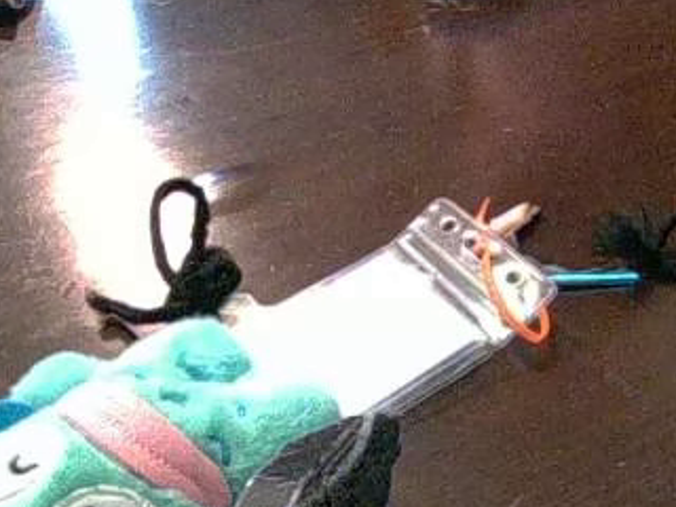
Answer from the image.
distance from camera to the teal plush toy at (70, 499):
18 cm.
extra depth of pixel (524, 36) over pixel (503, 404):
19 cm.
pixel (360, 495) depth value:
10 cm.
camera depth of pixel (334, 256):
29 cm.
